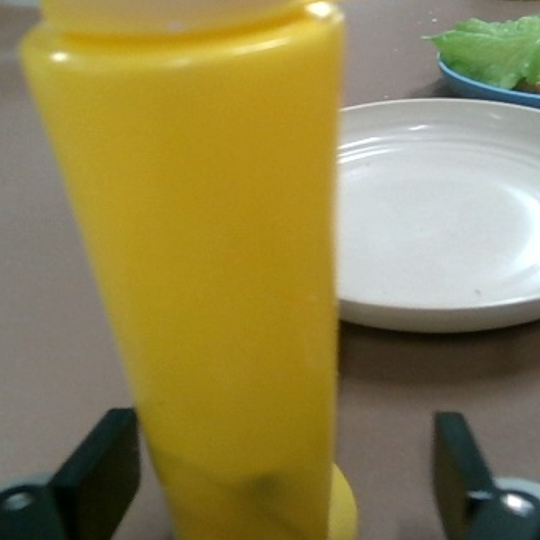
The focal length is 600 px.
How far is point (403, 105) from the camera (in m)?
0.357
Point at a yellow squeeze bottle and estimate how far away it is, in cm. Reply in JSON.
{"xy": [182, 57], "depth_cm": 7.5}
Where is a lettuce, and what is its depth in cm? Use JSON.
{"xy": [505, 53], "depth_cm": 40.6}
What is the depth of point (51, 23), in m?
0.079
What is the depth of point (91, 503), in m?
0.119
